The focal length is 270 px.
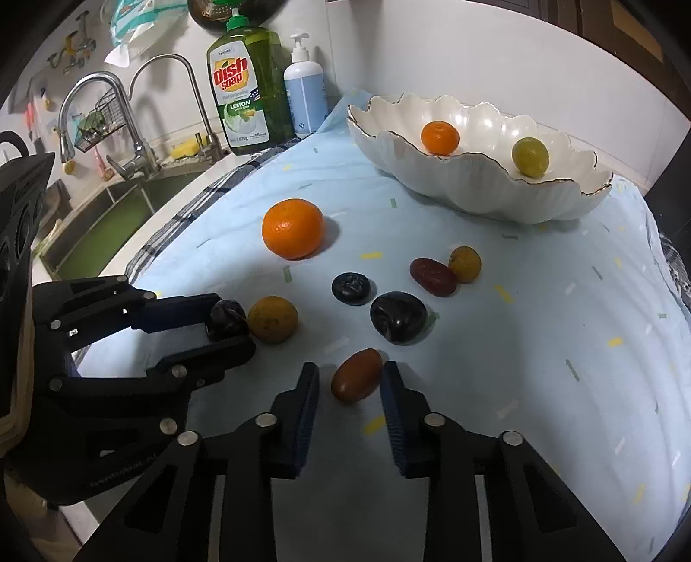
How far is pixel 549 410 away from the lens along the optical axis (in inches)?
3.91

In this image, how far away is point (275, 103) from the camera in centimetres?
31.0

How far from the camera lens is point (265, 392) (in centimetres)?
12.5

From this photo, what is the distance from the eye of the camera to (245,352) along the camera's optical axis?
133mm

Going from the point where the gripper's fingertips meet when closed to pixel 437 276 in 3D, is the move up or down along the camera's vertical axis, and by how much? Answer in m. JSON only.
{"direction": "up", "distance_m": 0.049}

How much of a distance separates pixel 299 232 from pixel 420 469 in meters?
0.150

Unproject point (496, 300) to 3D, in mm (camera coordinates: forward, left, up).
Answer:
(147, -91, -2)

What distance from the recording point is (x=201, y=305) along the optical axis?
0.456 ft

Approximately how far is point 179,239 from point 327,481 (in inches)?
9.49

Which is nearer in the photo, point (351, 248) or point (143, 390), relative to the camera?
point (143, 390)

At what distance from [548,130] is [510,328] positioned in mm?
376

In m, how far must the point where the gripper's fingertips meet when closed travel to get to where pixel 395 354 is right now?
0.024

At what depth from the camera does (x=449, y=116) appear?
295mm

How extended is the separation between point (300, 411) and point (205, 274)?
14.5cm

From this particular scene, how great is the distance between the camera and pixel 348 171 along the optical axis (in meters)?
0.264

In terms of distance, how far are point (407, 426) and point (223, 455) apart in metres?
0.058

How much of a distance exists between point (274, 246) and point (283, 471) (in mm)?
144

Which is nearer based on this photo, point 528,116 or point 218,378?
point 218,378

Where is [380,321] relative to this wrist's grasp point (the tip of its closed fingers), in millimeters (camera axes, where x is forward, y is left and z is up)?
(3, -14, 24)

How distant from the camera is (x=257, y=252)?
19.2cm

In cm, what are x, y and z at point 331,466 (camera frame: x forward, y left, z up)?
(10.0, 0.8, -7.4)

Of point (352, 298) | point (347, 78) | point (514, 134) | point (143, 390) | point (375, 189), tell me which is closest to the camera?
point (143, 390)

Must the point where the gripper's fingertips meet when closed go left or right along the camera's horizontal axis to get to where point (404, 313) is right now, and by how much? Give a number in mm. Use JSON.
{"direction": "right", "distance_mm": 25}

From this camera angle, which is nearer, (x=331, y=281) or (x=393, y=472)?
(x=393, y=472)

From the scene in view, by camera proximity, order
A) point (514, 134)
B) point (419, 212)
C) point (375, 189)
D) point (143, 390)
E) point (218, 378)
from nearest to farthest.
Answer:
point (143, 390), point (218, 378), point (419, 212), point (375, 189), point (514, 134)

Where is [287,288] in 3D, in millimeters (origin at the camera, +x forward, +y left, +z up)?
(168, 40, 6)

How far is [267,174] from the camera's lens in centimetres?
27.7
